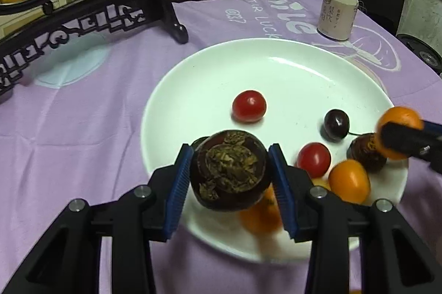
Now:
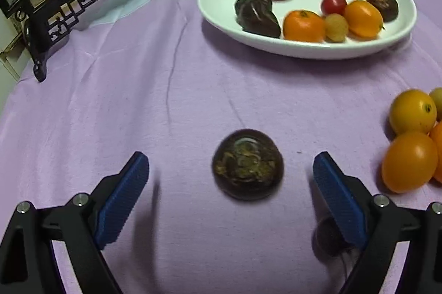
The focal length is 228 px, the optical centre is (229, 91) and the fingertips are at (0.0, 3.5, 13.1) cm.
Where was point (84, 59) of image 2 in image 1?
[22, 149]
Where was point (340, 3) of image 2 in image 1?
[323, 161]
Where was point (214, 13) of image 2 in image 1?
[156, 155]
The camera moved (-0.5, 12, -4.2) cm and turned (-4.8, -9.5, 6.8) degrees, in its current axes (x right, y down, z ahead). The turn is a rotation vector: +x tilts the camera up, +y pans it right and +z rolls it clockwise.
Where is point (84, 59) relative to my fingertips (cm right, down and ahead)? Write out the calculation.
Same point in image 1: (22, 149)
Lens distortion: too large to triangulate
Estimated depth ≈ 25.7 cm
Right of the camera ≈ -19.4 cm
Down from the camera ≈ -4.2 cm
From the fingertips = (right, down, depth) - fingertips = (-19.4, -4.2, 25.7) - (0.0, 3.5, 13.1) = (-19.4, -7.7, 12.6) cm
Is that point where the fingertips would close? no
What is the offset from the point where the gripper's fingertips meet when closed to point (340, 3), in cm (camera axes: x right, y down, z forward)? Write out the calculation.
Same point in image 1: (323, 161)
Lens distortion: too large to triangulate
Estimated depth ≈ 19.3 cm
Right of the camera ≈ 10.9 cm
Down from the camera ≈ -8.6 cm
From the fingertips = (right, down, depth) - fingertips = (10.9, -8.6, 19.3) - (0.0, 3.5, 13.1) = (10.9, -12.1, 6.2) cm
Is that point where the fingertips would close? no
